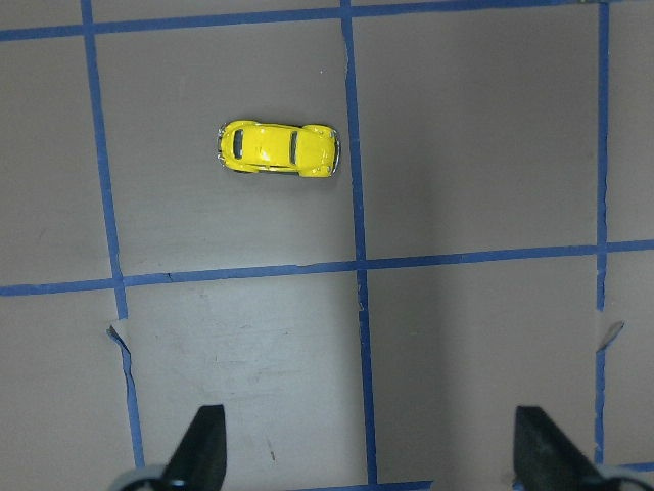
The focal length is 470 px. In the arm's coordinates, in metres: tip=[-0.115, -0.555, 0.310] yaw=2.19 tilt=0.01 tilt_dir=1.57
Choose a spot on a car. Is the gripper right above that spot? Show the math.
Car: at (250, 145)
Spot straight below the gripper: (339, 269)
Offset right in the picture ≈ -0.080 m
Offset up in the picture ≈ 0.118 m
Picture right, in the arm's axes = (cos(yaw), sin(yaw)) = (cos(2.19), sin(2.19)) = (-0.580, 0.814)
Picture up, in the arm's axes = (-sin(yaw), cos(yaw)) = (-0.814, -0.580)
Move = offset right × picture right + offset up × picture up = -0.080 × (-0.580, 0.814) + 0.118 × (-0.814, -0.580) = (-0.050, -0.134) m
Goal = tip + move = (-0.115, -0.555) + (-0.050, -0.134) = (-0.165, -0.689) m
Distance to move = √((-0.050)² + (-0.134)²) = 0.143 m
Lined up (within 0.02 m)? 0.143 ≥ 0.02, so no
